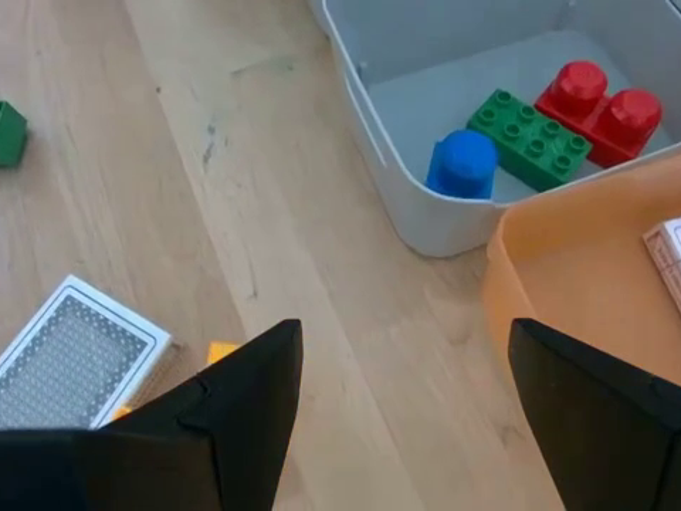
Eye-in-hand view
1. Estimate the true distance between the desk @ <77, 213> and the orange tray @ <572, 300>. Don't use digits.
Two hundred seventy-nine millimetres.
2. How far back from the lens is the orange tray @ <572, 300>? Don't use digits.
Two hundred thirty-three millimetres.
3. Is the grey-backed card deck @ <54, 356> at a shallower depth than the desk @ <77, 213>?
Yep.
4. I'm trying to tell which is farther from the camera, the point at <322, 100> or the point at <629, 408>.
The point at <322, 100>.
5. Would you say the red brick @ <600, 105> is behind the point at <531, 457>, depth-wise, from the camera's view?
Yep.
